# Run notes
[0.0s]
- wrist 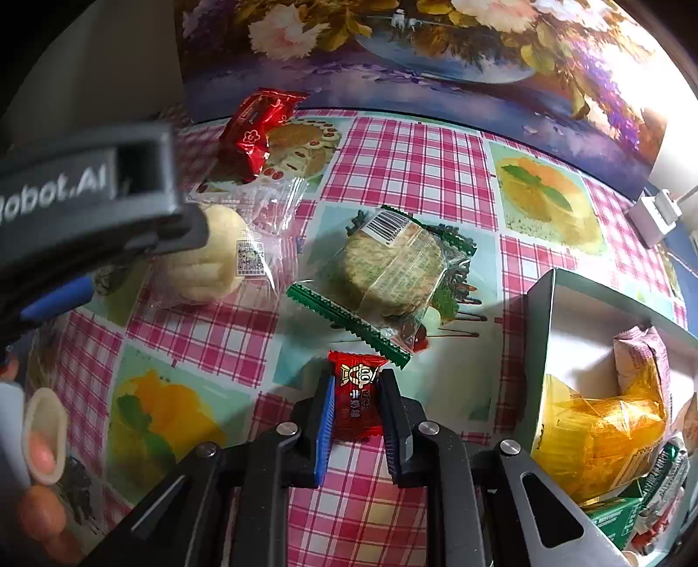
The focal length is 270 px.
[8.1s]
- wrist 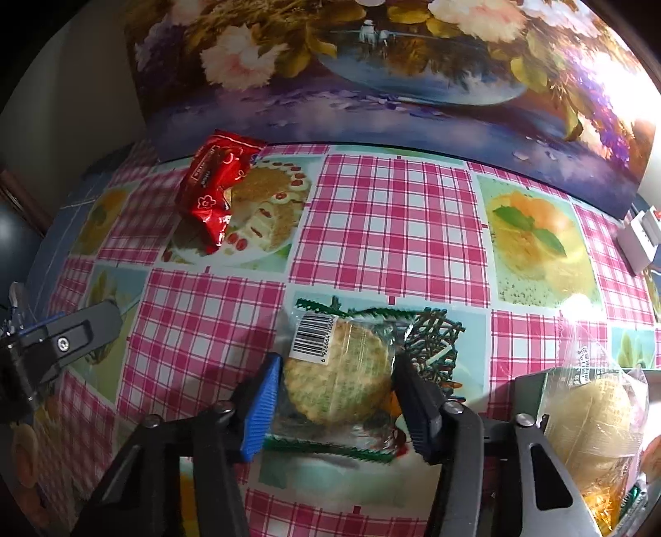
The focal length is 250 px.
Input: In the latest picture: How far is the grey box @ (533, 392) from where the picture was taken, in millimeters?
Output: 88 mm
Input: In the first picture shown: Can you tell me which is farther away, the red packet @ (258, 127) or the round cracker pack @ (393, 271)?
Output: The red packet
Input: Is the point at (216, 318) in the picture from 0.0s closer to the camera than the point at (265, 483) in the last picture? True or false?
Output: False
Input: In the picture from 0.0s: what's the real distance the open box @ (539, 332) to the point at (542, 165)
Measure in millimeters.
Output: 192 mm
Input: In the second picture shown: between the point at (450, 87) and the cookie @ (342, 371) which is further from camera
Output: The point at (450, 87)
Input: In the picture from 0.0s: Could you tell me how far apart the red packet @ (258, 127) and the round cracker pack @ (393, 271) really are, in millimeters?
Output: 150 mm
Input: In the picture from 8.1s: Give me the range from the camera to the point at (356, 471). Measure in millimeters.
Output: 106 mm
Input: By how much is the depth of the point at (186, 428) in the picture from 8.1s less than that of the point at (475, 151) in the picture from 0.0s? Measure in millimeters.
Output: 124 mm
